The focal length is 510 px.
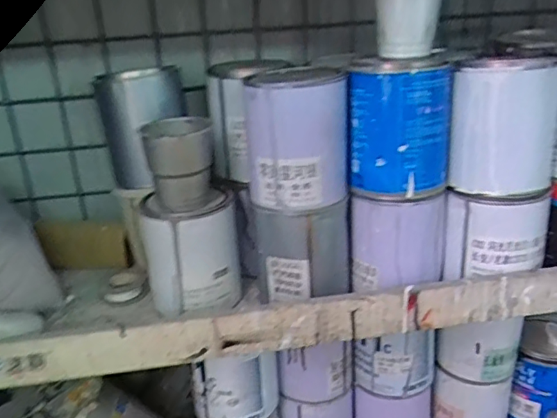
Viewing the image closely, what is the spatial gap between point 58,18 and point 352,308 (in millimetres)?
494

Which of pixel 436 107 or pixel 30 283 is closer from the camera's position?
pixel 436 107

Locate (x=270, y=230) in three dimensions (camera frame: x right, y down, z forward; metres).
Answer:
(-0.009, 0.023, 0.554)

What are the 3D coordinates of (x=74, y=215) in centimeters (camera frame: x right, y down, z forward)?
(-29.9, 1.0, 75.0)

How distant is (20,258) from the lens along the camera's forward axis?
544mm

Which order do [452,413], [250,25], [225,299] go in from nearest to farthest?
[225,299] < [250,25] < [452,413]

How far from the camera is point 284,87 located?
0.46m

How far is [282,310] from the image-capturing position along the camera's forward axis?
520 millimetres

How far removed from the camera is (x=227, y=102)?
570mm

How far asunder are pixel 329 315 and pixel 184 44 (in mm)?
388

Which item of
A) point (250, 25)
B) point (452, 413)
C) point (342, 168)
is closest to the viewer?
point (342, 168)

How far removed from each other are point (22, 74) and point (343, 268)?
1.535 feet

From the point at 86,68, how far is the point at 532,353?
73.8 cm

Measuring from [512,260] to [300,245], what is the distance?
230mm

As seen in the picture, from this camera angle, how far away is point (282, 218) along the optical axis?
53.9cm

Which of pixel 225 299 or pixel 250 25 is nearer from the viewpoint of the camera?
pixel 225 299

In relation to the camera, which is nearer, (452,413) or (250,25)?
(250,25)

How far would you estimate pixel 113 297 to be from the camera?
2.134 ft

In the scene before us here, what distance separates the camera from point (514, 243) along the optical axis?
1.789ft

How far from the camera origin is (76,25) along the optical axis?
2.087ft

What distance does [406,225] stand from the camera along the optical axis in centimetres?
55.5

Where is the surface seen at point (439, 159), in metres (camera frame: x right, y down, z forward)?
(0.169, -0.052, 0.537)

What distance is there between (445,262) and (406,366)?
16.5 cm
